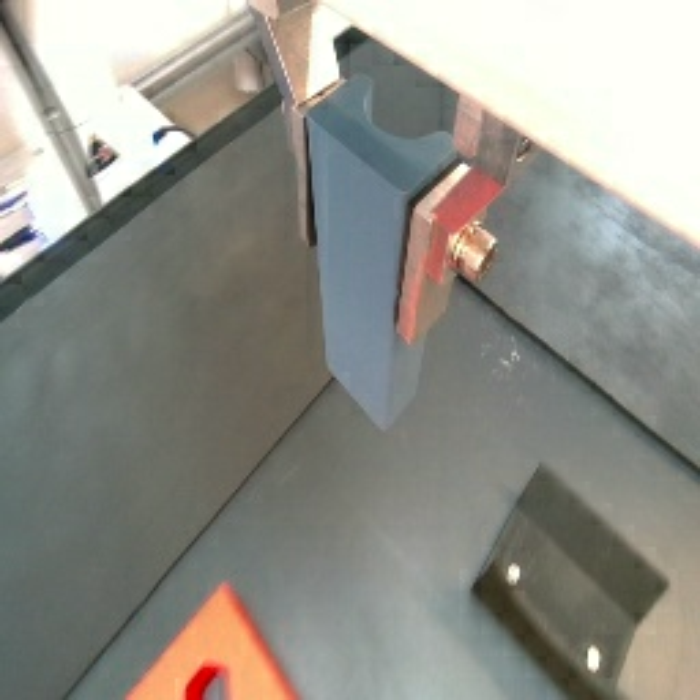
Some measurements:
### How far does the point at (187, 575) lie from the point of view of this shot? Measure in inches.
roughly 15.4 inches

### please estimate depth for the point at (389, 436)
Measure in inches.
roughly 17.7 inches

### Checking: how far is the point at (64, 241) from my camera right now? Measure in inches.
roughly 14.4 inches

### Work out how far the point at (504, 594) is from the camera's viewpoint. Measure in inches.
roughly 13.3 inches

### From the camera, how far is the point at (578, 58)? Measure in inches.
roughly 2.5 inches

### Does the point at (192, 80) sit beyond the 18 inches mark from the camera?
yep

